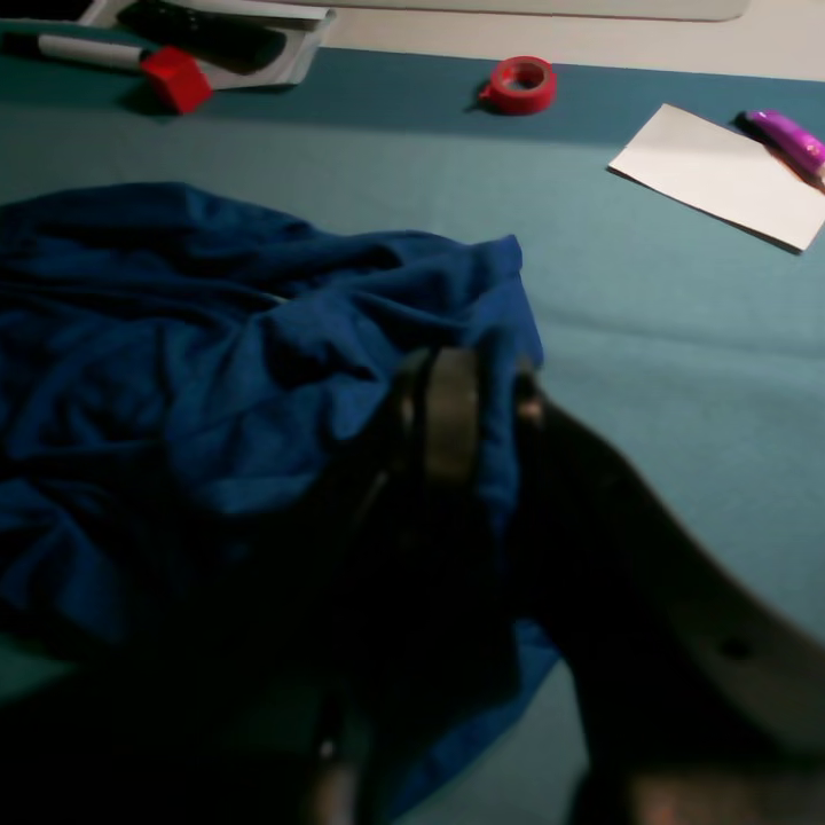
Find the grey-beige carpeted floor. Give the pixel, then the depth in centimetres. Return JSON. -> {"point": null, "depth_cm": null}
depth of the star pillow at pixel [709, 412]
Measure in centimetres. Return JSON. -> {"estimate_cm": null}
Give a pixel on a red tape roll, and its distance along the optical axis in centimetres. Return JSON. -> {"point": [518, 83], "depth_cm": 45.5}
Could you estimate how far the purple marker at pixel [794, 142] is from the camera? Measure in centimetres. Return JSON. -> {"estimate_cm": 40.1}
